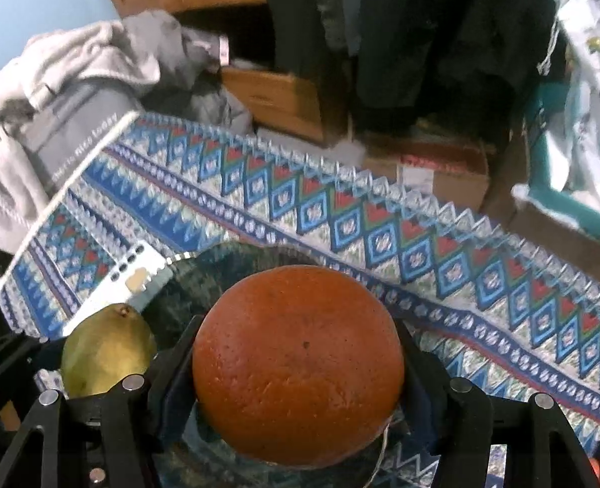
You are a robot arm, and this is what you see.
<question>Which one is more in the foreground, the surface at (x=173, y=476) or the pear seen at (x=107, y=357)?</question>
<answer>pear seen at (x=107, y=357)</answer>
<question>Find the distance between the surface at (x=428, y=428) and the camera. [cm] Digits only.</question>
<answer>6.4</answer>
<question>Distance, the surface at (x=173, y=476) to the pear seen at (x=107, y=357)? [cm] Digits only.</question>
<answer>15.8</answer>
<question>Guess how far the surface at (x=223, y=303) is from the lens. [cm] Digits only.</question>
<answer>9.2</answer>
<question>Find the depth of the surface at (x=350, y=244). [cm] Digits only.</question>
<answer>27.9</answer>
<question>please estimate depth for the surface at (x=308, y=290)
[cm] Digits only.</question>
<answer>8.6</answer>
